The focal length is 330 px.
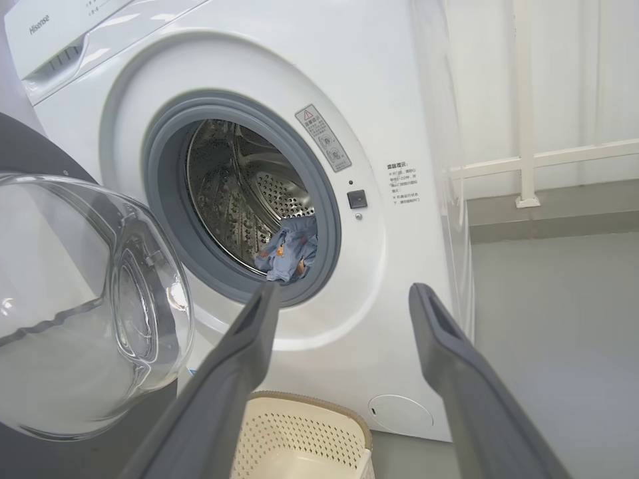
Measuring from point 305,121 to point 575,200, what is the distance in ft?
3.396

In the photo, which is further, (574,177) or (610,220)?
(574,177)

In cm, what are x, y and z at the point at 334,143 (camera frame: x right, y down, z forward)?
(1.7, -11.0, 36.9)

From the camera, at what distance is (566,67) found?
0.859 meters

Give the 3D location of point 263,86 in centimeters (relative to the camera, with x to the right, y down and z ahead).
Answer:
(-6.3, -17.3, 36.8)

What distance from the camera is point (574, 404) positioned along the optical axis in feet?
1.681

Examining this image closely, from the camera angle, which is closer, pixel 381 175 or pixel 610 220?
pixel 381 175

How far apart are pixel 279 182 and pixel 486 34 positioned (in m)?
0.742

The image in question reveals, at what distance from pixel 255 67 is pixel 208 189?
1.096 feet

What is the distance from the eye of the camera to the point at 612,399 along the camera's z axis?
0.498 metres

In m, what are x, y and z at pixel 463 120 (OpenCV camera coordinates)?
(0.459, -0.381, 1.008)

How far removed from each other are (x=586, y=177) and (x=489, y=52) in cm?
53.3

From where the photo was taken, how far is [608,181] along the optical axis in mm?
1000

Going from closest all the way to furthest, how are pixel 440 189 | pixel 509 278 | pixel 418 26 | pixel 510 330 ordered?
pixel 418 26
pixel 440 189
pixel 510 330
pixel 509 278

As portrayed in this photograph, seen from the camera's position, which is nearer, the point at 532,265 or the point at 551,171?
the point at 532,265

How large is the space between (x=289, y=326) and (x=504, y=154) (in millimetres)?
904

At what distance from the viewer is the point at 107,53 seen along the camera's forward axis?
16.03 inches

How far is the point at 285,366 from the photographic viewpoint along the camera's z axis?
0.566 meters

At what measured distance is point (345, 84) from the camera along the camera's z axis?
1.048ft

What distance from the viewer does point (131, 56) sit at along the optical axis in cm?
39.6

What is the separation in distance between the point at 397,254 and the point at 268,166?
1.488 ft

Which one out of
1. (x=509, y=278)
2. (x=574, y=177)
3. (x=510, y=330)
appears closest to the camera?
(x=510, y=330)

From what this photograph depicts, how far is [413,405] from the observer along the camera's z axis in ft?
1.592
